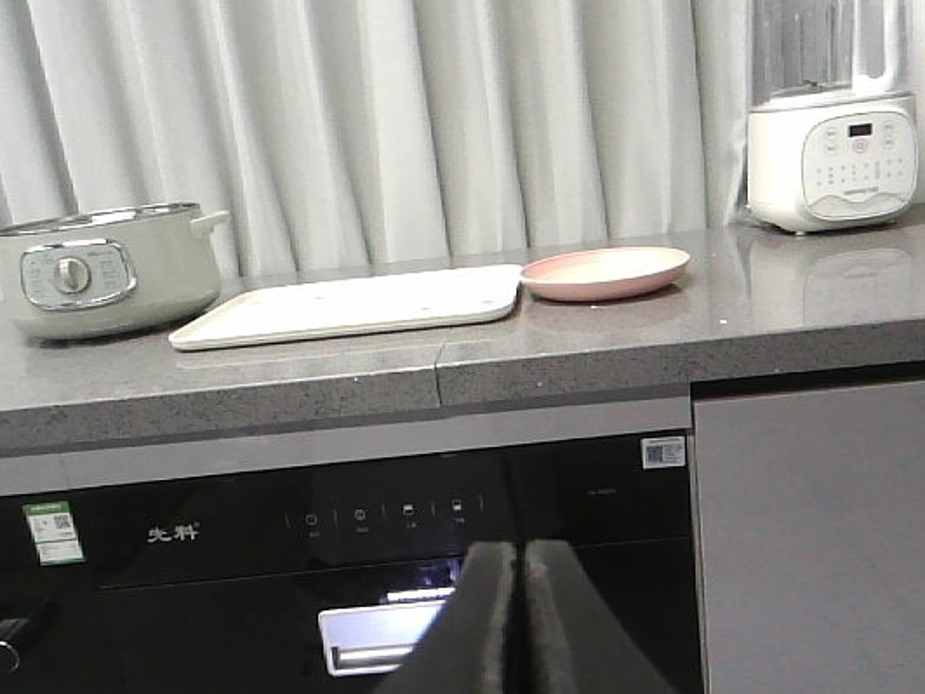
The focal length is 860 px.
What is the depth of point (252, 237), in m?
1.398
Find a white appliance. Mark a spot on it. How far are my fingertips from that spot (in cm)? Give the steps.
Where the fingertips would meet: at (522, 605), depth ≈ 12.0 cm
White appliance: at (831, 152), depth ≈ 111.9 cm
Ahead = object depth - fingertip depth = 111.9 - 12.0 = 99.9 cm
Right of the fingertips ≈ 39.9 cm
Down from the fingertips ≈ -33.7 cm
Straight-line distance = sqrt(ahead^2 + right^2 + down^2) = sqrt(99.9^2 + 39.9^2 + (-33.7)^2) = 112.7 cm
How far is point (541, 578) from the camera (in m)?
0.104
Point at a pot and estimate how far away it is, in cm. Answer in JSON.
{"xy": [113, 270], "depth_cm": 98.8}
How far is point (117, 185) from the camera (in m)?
1.381
